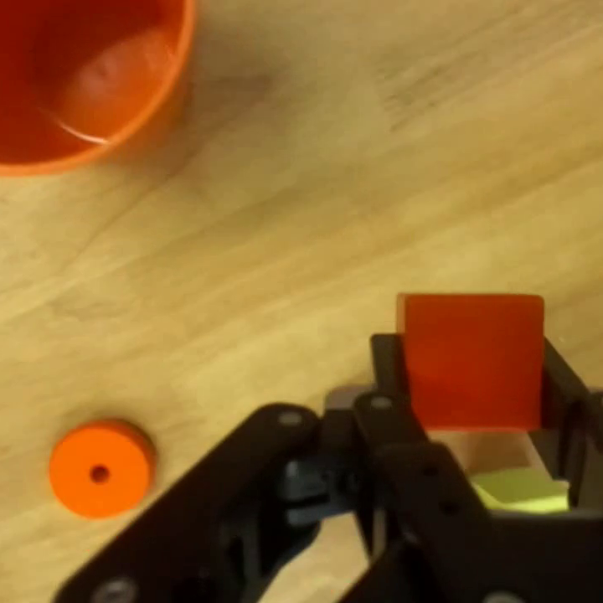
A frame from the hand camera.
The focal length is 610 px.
1. Tracing a straight line with your finger from the red-orange block at x=472, y=333 toward the cup, do you move right or left?
left
2. Counting pixel rows from the top of the image, which of the red-orange block at x=472, y=333 or the cup has the lower row index?
the cup
3. From the camera's view, a person staring at the red-orange block at x=472, y=333 hears 'look at the cup'. Which way do they turn, right or left?
left
